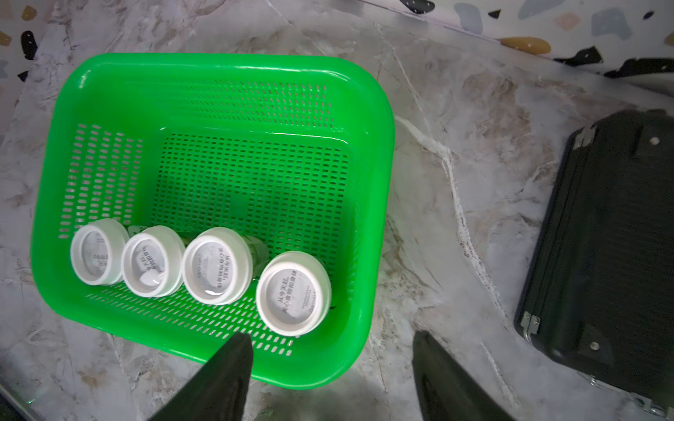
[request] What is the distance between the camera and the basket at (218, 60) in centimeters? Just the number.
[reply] 22.7
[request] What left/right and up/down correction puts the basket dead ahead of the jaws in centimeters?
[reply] 11.1 left and 10.6 up
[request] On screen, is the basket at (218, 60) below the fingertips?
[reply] nope
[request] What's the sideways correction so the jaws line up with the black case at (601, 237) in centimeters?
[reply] 21.6 right
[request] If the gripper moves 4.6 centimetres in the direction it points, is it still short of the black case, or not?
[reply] yep
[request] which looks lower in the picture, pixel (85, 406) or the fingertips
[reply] pixel (85, 406)
